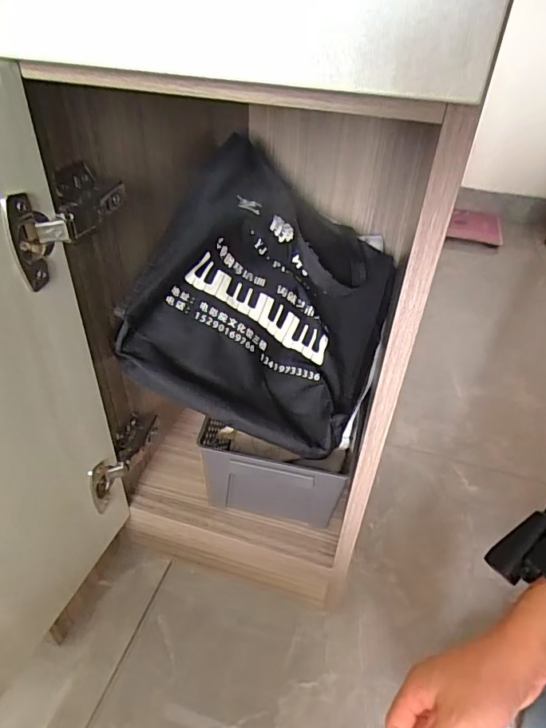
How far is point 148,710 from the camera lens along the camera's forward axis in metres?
0.47

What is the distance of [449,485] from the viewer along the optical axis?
71.7 cm

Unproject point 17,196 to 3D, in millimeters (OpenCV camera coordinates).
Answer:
(-160, -105, 291)

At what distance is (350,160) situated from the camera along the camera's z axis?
0.62 m

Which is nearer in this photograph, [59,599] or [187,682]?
[59,599]

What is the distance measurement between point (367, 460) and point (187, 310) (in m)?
0.23

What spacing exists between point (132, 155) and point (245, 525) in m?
0.41

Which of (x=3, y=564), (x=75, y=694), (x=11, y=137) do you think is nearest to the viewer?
(x=11, y=137)

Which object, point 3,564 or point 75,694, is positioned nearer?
point 3,564

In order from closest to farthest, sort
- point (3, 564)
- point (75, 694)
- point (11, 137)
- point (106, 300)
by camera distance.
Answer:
point (11, 137) < point (3, 564) < point (106, 300) < point (75, 694)

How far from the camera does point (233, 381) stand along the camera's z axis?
1.548 feet

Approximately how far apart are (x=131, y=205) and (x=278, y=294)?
179 millimetres

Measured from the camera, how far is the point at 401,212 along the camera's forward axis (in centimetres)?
71.7

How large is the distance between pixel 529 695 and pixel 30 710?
0.47 meters

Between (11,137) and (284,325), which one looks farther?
(284,325)

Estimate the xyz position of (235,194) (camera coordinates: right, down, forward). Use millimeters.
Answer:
(-43, -197, 539)

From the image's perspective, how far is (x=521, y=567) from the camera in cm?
42.6

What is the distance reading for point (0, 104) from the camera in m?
0.27

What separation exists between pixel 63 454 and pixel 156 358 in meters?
0.12

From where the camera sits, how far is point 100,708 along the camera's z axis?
47.2 cm

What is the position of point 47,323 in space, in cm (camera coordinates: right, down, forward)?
(-16.8, -3.0, 34.7)

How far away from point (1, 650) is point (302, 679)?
0.991 feet

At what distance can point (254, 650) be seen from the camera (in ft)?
1.73
